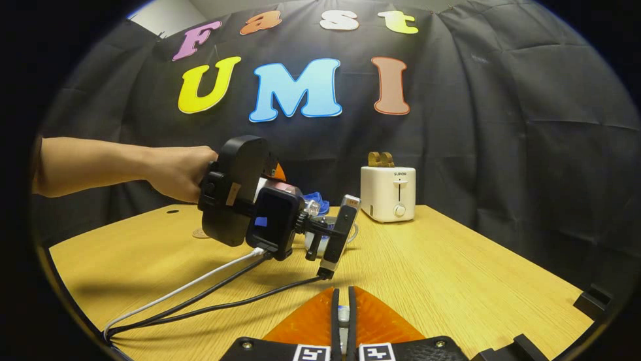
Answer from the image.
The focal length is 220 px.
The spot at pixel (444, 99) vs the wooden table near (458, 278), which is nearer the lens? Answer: the wooden table near (458, 278)
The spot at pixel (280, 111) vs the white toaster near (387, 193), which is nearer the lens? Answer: the white toaster near (387, 193)
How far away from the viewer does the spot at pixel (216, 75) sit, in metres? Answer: ~0.725 m
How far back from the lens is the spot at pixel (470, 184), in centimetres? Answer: ~63.2 cm
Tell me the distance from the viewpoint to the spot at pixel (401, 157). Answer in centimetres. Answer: ~75.9 cm
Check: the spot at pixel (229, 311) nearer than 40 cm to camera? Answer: yes
